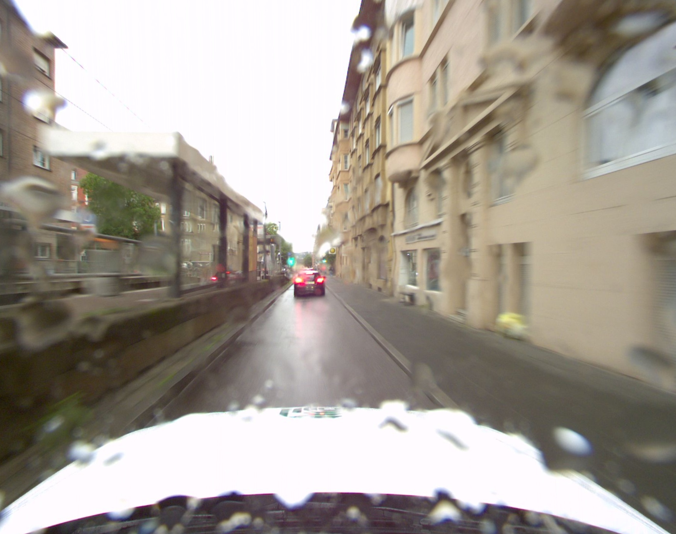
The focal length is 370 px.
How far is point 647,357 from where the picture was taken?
5176 millimetres

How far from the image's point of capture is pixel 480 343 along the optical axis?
24.0ft

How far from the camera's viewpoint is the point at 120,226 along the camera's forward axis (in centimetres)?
4407

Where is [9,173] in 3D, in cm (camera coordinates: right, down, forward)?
(-248, -69, 258)

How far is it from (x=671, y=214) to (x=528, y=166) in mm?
3137

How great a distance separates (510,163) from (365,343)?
195 inches

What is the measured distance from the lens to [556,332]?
22.0ft

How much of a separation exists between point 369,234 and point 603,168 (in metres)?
20.1

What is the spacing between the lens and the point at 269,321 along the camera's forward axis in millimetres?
10804

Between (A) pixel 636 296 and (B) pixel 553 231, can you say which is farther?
(B) pixel 553 231

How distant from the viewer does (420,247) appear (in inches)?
570

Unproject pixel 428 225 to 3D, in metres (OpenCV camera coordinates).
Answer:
(3.10, -1.43, 13.39)

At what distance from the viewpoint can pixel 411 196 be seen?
632 inches

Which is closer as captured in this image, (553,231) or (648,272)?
(648,272)

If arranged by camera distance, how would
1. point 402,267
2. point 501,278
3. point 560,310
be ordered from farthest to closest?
point 402,267, point 501,278, point 560,310

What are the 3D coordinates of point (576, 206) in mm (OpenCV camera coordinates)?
(3703, -940, 6237)

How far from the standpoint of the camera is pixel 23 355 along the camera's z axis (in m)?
2.48

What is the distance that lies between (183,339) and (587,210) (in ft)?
22.1

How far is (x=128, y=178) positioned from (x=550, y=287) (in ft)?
26.9

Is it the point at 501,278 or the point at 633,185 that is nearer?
the point at 633,185

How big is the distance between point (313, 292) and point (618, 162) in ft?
51.7

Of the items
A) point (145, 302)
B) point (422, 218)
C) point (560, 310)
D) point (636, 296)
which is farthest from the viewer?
point (422, 218)

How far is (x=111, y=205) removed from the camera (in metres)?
43.7
